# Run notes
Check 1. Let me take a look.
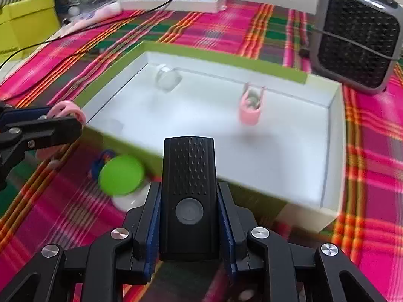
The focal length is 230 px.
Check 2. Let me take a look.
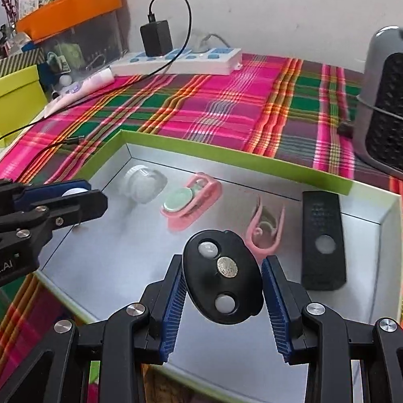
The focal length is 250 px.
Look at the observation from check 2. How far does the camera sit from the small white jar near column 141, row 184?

18.2 centimetres

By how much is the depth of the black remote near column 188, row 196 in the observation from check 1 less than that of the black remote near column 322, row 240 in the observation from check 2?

3.3 centimetres

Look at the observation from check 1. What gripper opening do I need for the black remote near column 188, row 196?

2.6 centimetres

